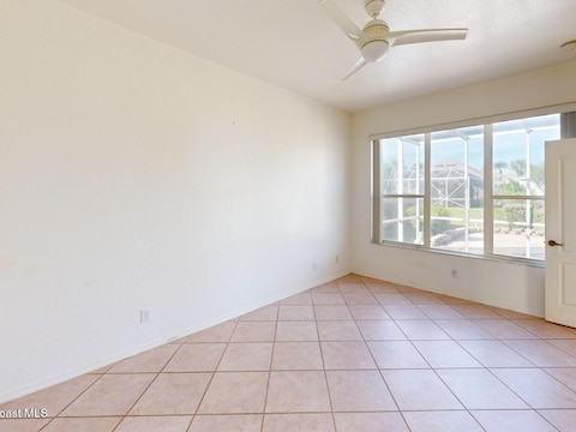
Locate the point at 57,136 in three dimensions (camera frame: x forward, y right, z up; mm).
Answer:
(2187, -1673, 580)

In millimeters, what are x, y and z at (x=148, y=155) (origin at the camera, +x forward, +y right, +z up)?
(2644, -1235, 539)

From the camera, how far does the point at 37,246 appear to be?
213cm

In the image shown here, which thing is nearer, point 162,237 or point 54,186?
point 54,186

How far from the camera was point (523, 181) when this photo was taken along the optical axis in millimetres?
3386

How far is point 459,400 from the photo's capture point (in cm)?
190

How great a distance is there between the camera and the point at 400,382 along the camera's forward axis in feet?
6.90

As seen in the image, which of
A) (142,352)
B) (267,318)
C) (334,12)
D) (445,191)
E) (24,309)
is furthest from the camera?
(445,191)

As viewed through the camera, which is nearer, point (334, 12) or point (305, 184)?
point (334, 12)

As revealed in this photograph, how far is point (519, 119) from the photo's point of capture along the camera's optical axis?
10.9ft

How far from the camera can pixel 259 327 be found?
122 inches

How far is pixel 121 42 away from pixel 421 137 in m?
3.84

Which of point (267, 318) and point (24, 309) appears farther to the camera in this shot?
point (267, 318)

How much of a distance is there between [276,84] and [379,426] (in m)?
3.58

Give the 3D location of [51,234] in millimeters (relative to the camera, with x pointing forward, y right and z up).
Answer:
(2176, -1707, -134)

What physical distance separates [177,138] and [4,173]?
125cm

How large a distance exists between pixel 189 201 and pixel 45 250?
116 cm

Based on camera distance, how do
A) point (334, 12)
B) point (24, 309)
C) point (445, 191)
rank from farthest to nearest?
point (445, 191)
point (24, 309)
point (334, 12)

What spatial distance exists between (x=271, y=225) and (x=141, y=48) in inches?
87.9

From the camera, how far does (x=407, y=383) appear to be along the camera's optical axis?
2.09 metres

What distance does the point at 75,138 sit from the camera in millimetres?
2264

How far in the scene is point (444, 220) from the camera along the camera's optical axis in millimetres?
4077

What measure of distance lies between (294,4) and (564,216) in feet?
10.8
